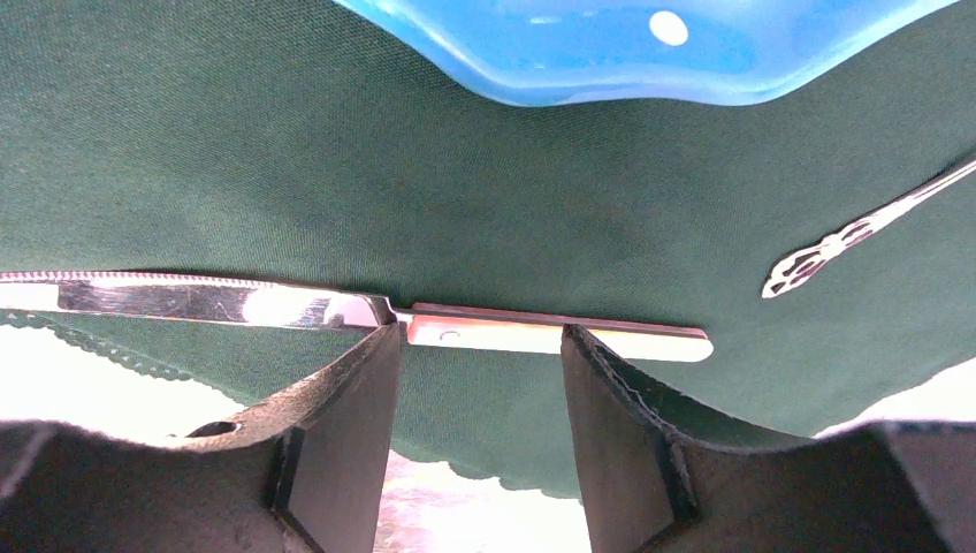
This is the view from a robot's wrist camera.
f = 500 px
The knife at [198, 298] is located 76 millimeters from the end effector's fingertips.
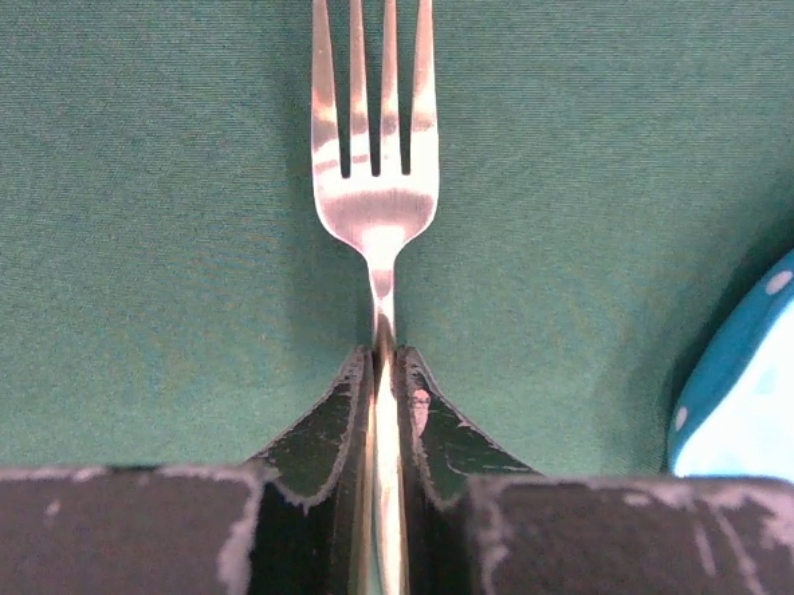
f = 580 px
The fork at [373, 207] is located 41 millimeters from the end effector's fingertips.
